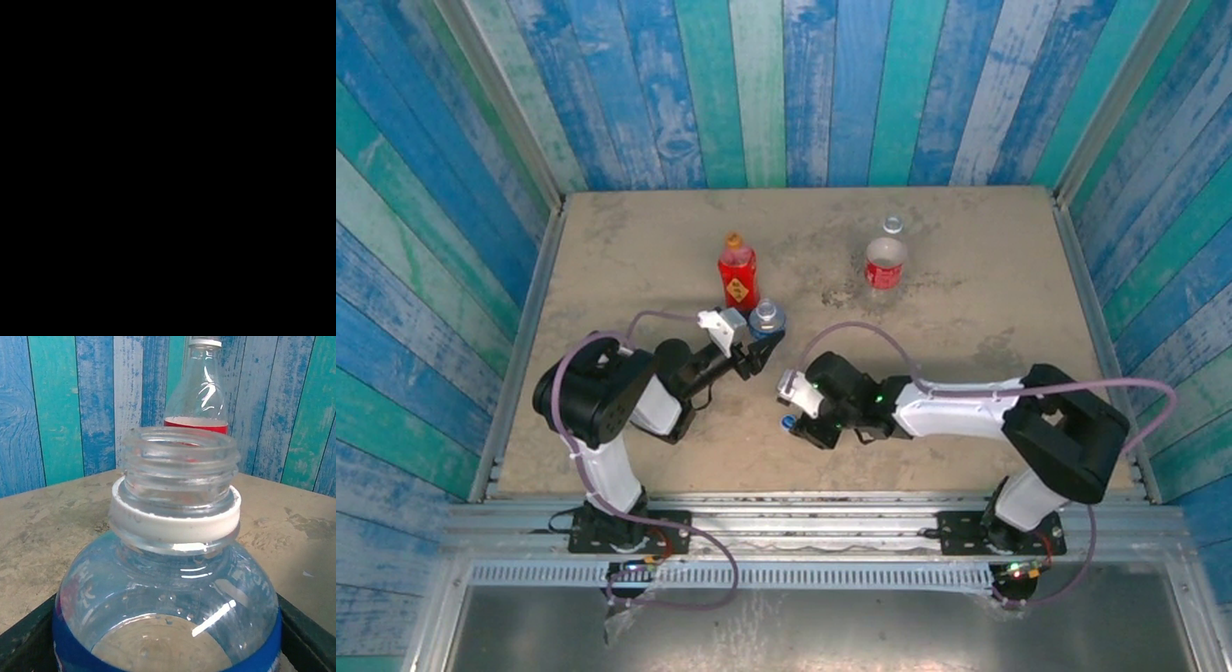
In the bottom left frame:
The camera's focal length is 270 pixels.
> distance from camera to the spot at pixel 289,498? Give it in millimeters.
582
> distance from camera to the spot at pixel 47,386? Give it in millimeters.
503
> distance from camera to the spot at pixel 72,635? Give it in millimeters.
63
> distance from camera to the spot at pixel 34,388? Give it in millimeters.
486
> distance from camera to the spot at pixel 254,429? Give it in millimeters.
737
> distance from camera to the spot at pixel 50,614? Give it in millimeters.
71
